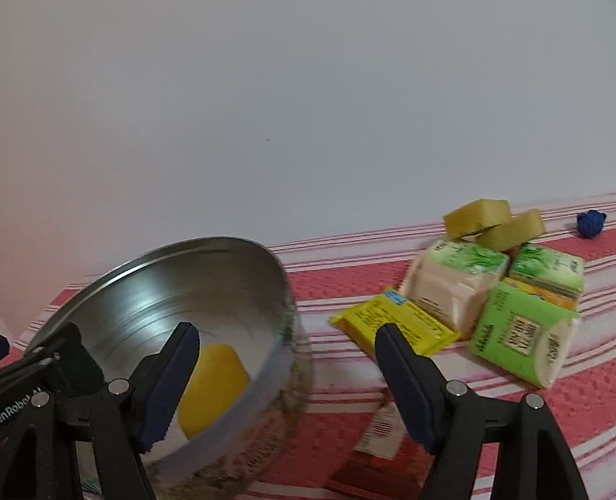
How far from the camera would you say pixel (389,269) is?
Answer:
11.9 in.
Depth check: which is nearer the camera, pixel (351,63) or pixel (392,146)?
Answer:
Pixel (351,63).
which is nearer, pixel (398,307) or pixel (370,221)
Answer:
Pixel (398,307).
